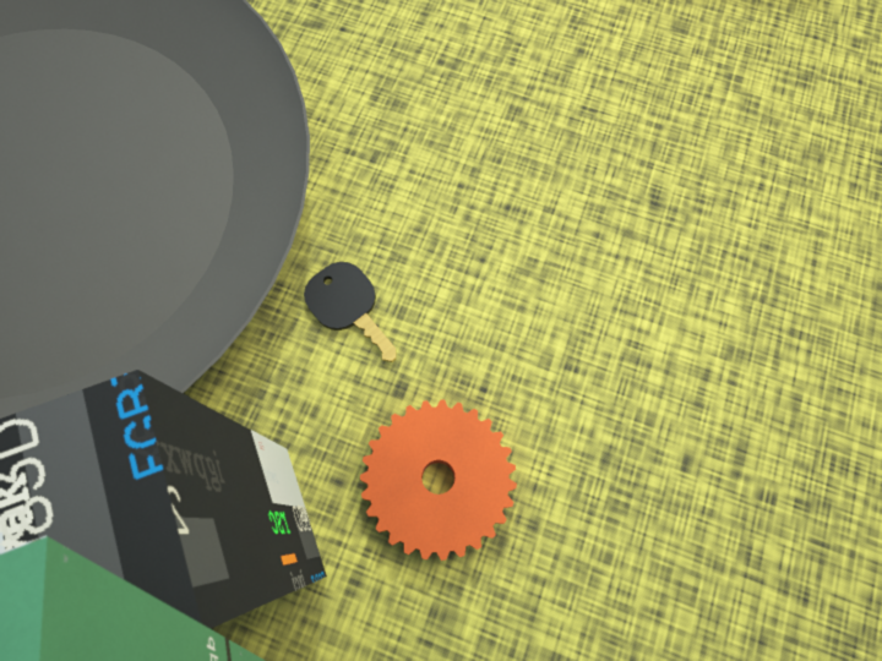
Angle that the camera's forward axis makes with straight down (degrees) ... 18
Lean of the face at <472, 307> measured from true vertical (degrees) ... 90
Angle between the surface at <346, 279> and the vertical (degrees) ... 90
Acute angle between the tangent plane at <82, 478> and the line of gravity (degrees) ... 90
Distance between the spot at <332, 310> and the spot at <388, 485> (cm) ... 8
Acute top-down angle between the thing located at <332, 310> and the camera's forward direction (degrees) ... 41
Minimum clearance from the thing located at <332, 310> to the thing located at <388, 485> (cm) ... 2
